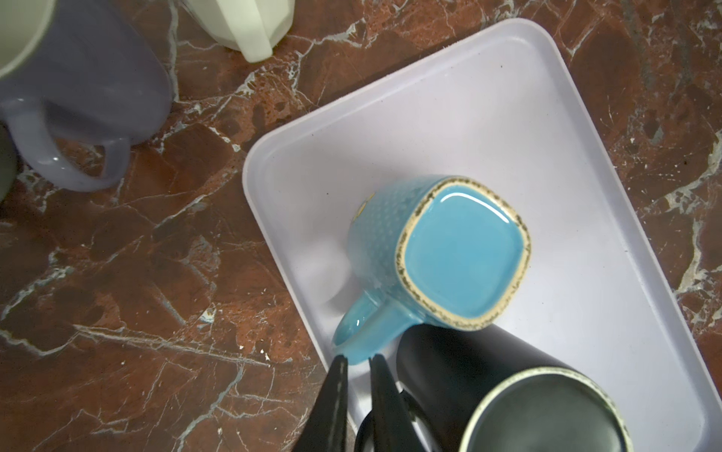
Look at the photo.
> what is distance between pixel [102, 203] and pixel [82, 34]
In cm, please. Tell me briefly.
Estimated: 11 cm.
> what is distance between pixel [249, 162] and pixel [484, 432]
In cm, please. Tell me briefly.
Estimated: 19 cm.
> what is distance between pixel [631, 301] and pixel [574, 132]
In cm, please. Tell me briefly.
Estimated: 14 cm.
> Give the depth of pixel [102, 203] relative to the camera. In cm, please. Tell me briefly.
About 19 cm.
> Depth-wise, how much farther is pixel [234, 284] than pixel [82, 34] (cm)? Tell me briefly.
7 cm, approximately.
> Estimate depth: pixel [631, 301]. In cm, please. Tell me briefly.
Around 22 cm.
